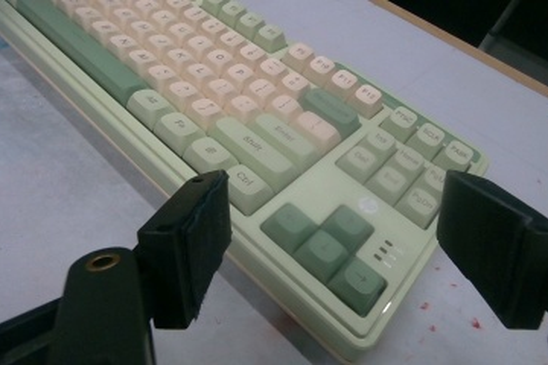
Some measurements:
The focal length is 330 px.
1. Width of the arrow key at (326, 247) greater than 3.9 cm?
No.
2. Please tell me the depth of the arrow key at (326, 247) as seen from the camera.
13.9 cm.
